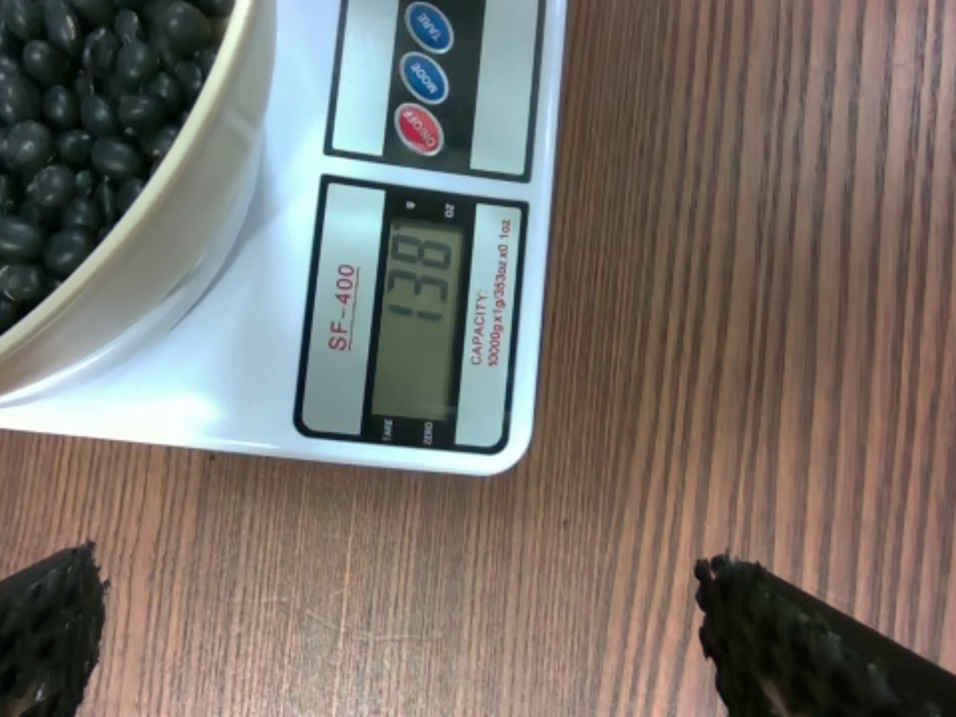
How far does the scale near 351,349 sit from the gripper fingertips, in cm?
8.2

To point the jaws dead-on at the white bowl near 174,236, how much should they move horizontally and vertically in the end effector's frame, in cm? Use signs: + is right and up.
(-3.7, 4.5)

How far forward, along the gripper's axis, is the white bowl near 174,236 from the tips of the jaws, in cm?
2.8

